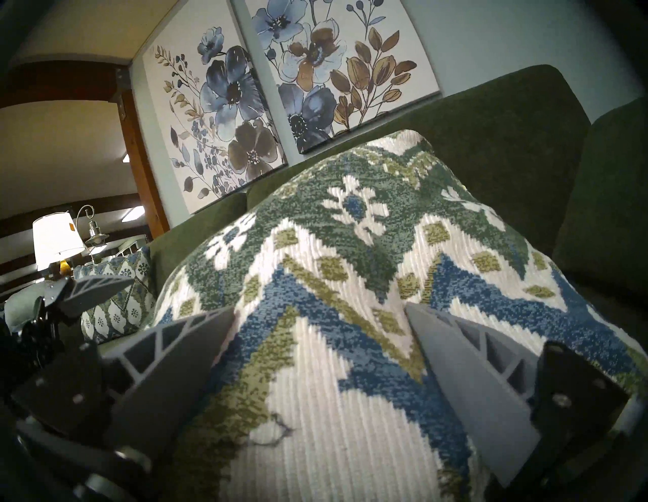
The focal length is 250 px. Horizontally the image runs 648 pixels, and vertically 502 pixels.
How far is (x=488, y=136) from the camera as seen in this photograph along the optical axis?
1.544ft

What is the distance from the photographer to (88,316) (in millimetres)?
921

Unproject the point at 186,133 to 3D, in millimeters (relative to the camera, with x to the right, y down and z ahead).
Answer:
(-788, -683, 1360)

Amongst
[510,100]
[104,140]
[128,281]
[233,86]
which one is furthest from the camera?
[104,140]

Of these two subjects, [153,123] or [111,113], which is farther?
[111,113]

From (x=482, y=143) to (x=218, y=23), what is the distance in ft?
4.669

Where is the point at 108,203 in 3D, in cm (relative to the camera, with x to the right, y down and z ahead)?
(-390.4, -83.2, 400.6)

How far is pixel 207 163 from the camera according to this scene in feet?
4.421

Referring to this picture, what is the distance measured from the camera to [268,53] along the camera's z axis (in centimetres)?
100.3

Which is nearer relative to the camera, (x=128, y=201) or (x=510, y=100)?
(x=510, y=100)

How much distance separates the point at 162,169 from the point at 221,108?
2.425 ft

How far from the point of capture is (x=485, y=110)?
1.576ft

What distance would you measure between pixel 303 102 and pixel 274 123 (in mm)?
186

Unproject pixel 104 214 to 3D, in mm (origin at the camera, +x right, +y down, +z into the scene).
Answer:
(-4286, -675, 4300)

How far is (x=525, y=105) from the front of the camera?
1.429ft

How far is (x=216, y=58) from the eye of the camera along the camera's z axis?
1.127 m

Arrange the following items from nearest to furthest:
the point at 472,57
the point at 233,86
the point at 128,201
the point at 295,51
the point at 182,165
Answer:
the point at 472,57, the point at 295,51, the point at 233,86, the point at 182,165, the point at 128,201

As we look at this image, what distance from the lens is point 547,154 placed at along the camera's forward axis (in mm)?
406

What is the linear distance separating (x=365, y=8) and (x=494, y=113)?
72.9 cm

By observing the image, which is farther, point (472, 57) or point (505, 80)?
point (472, 57)

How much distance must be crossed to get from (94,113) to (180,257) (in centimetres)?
224.4

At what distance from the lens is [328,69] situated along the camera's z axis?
920mm

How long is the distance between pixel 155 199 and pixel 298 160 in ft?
4.056
